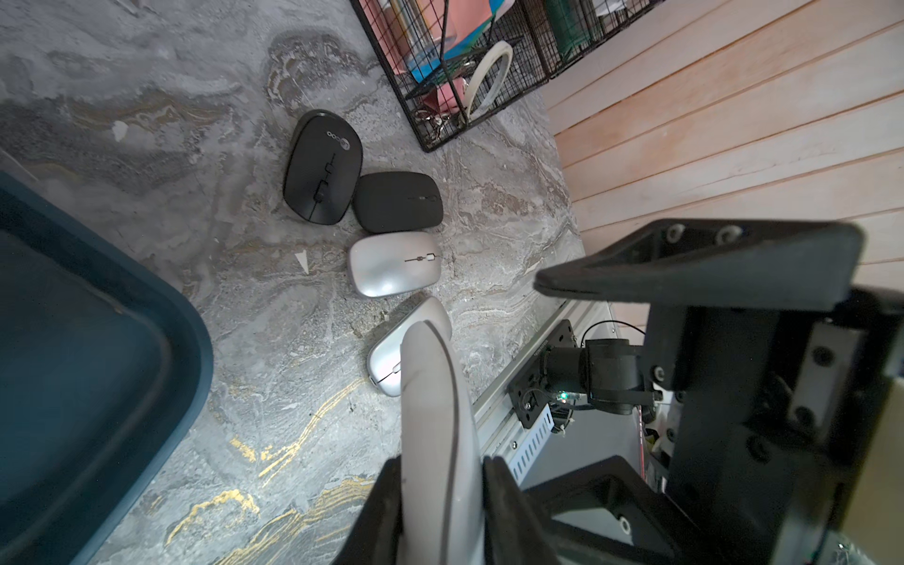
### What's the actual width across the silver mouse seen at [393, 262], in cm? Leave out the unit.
5.5

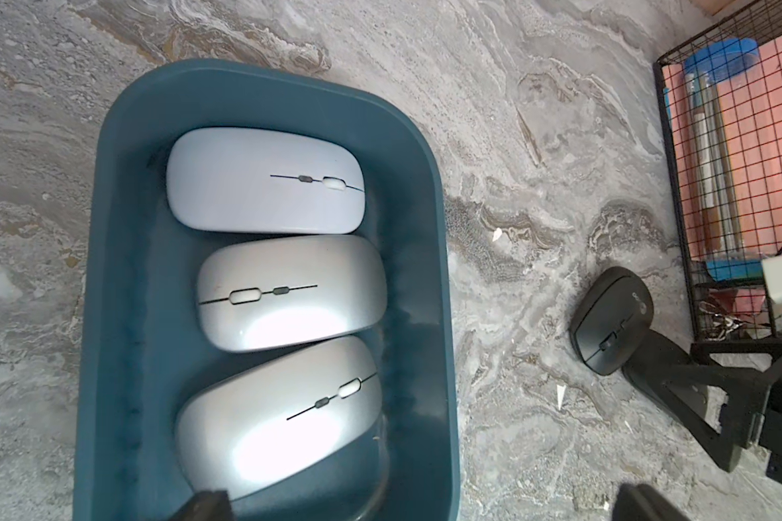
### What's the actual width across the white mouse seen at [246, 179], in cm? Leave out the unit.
5.6

